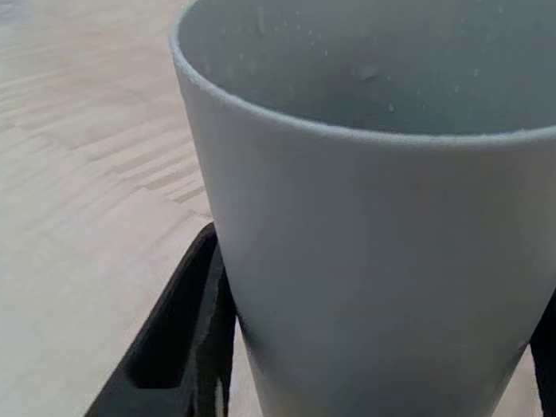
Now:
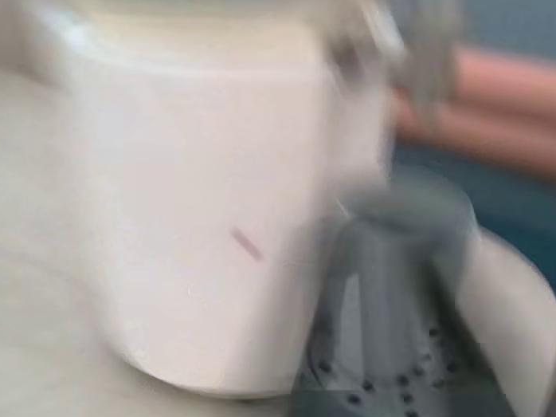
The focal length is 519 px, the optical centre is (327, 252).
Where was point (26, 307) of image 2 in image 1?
hidden
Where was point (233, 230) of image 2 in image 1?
out of view
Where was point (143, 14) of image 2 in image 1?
out of view
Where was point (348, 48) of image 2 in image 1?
out of view
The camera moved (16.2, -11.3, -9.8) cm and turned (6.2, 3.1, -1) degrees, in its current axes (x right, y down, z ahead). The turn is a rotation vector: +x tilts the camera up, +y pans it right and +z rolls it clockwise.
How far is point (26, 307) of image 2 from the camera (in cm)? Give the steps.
Same point in image 1: hidden, so can't triangulate
Estimated depth ~ 45.6 cm
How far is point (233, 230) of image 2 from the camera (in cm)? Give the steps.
Same point in image 1: out of view, so can't triangulate
Estimated depth ~ 29.0 cm
